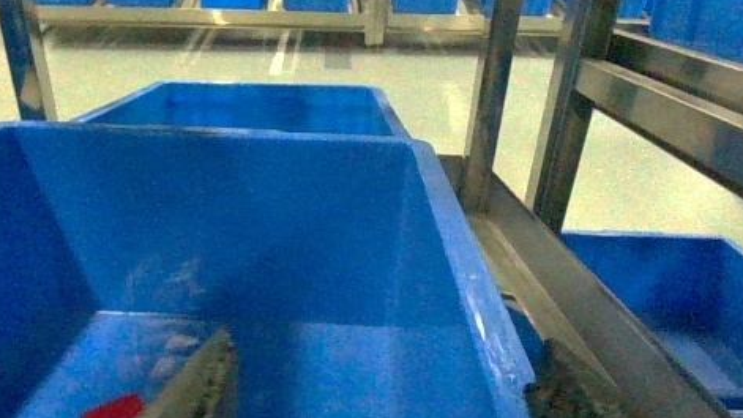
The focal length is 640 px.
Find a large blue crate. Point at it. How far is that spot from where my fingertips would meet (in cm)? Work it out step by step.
Where the fingertips would meet: pixel (382, 354), depth ~ 10.1 cm
Large blue crate: pixel (302, 109), depth ~ 94.8 cm
Ahead = object depth - fingertip depth = 94.8 - 10.1 = 84.7 cm
Right of the fingertips ~ -4.5 cm
Down from the fingertips ~ -17.4 cm
Straight-line distance = sqrt(ahead**2 + right**2 + down**2) = sqrt(84.7**2 + (-4.5)**2 + (-17.4)**2) = 86.6 cm
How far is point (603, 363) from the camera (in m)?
0.563
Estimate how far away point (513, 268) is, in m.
0.775
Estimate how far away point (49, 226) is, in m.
0.549
